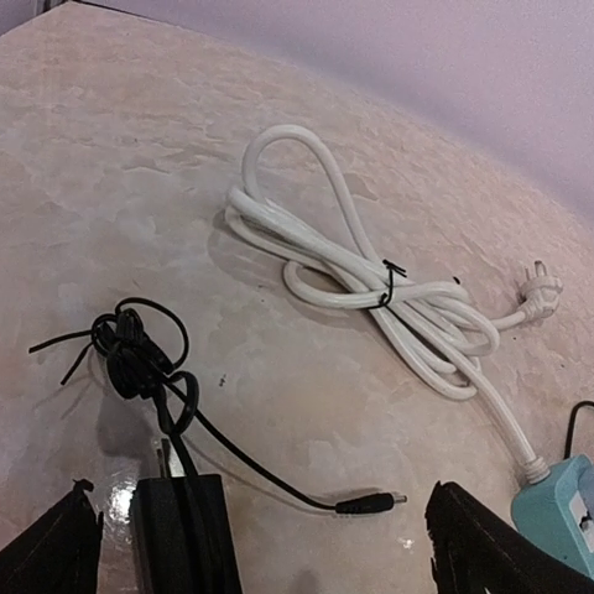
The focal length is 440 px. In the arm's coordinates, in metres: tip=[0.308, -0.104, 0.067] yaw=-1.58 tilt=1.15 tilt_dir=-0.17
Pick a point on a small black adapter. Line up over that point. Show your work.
Small black adapter: pixel (180, 516)
Spot straight below the gripper: (227, 530)
Gap right in the image: about -0.014 m
Gap up in the image: about 0.003 m
Image right, in the arm's axes = (cos(yaw), sin(yaw)) = (cos(-1.58), sin(-1.58)) = (-0.009, -1.000)
Image up, in the arm's axes = (-sin(yaw), cos(yaw)) = (1.000, -0.009)
Move = gap right * image right + gap up * image up = -0.014 * (-0.009, -1.000) + 0.003 * (1.000, -0.009) = (0.003, 0.014) m
New position = tip + move = (0.308, -0.104) + (0.003, 0.014) = (0.311, -0.090) m
Distance to move = sqrt(0.003^2 + 0.014^2) = 0.014 m
Lined up before the move (within 0.02 m)? 0.014 < 0.02, so yes
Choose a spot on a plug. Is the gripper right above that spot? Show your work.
Plug: pixel (541, 291)
Spot straight below the gripper: (227, 530)
Gap right in the image: about 0.240 m
Gap up in the image: about 0.157 m
Image right, in the arm's axes = (cos(yaw), sin(yaw)) = (cos(-1.58), sin(-1.58)) = (-0.009, -1.000)
Image up, in the arm's axes = (-sin(yaw), cos(yaw)) = (1.000, -0.009)
Move = gap right * image right + gap up * image up = 0.240 * (-0.009, -1.000) + 0.157 * (1.000, -0.009) = (0.155, -0.241) m
New position = tip + move = (0.308, -0.104) + (0.155, -0.241) = (0.463, -0.345) m
Distance to move = sqrt(0.155^2 + (-0.241)^2) = 0.287 m
Lined up (within 0.02 m)? 0.287 >= 0.02, so no
